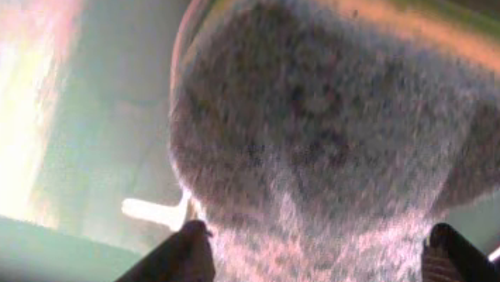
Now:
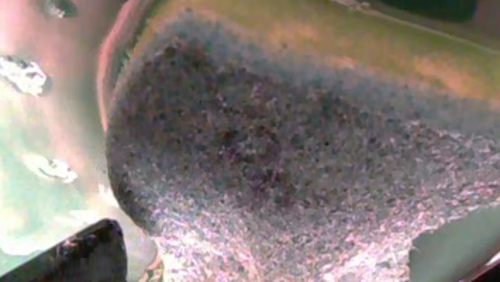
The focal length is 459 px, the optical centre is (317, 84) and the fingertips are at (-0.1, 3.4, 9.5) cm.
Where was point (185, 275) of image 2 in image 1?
[227, 239]
